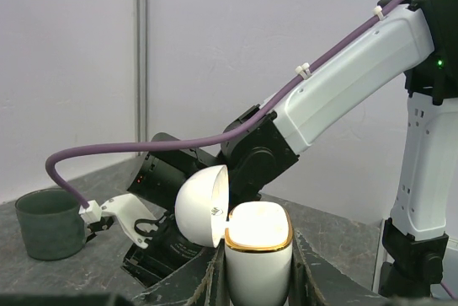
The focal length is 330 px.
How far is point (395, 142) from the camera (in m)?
0.746
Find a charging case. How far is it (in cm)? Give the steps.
Pixel: (257, 233)
Edges: (197, 172), (287, 295)
Apparent span = sqrt((287 - 197)**2 + (295 - 172)**2) = 152 px
True span ~ 5.4 cm
Distance from the camera = focal length * true span / apparent span = 330 * 5.4 / 152 = 11.7 cm
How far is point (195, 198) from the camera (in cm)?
11.1
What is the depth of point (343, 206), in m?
0.839
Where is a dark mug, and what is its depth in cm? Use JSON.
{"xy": [51, 222], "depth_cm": 48.5}
